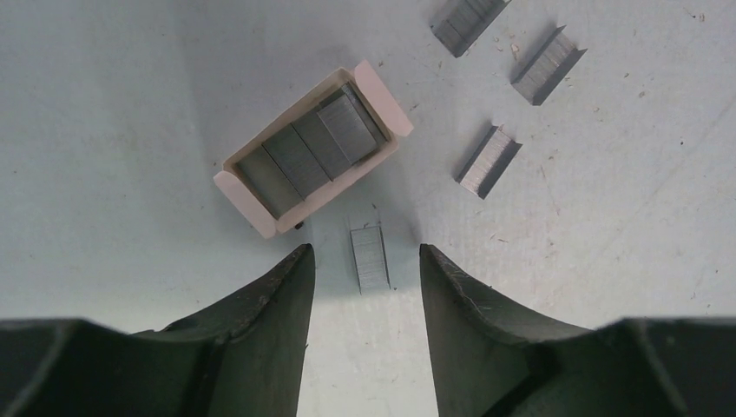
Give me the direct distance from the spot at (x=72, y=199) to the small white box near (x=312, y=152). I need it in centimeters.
9.3 centimeters
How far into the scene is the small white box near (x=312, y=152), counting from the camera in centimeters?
13.7 centimeters
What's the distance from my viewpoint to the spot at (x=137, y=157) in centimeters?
13.7 centimeters
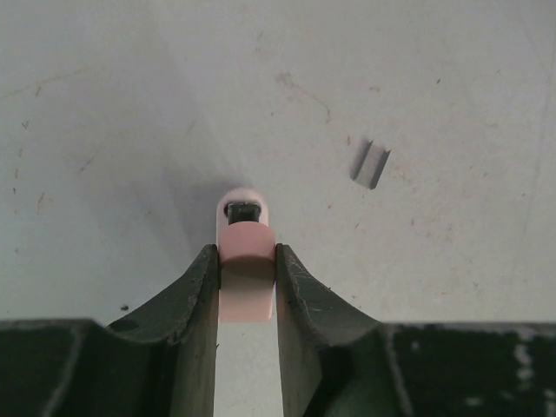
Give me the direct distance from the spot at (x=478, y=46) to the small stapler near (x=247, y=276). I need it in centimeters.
22.3 centimeters
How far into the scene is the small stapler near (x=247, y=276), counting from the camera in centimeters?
14.1 centimeters
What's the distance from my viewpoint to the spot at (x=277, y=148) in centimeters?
21.7 centimeters
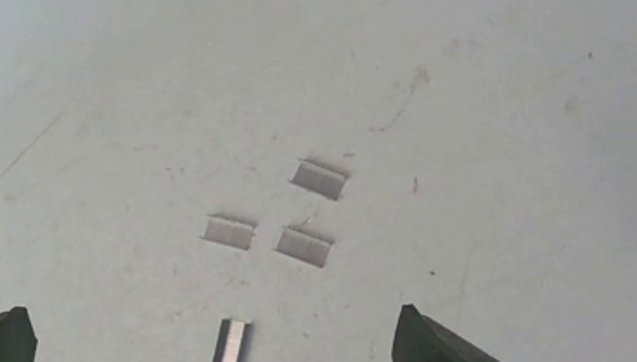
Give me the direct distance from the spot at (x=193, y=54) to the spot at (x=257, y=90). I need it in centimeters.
4.9 centimeters
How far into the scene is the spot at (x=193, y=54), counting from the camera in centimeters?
42.9 centimeters
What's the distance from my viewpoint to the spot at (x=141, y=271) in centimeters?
39.3 centimeters
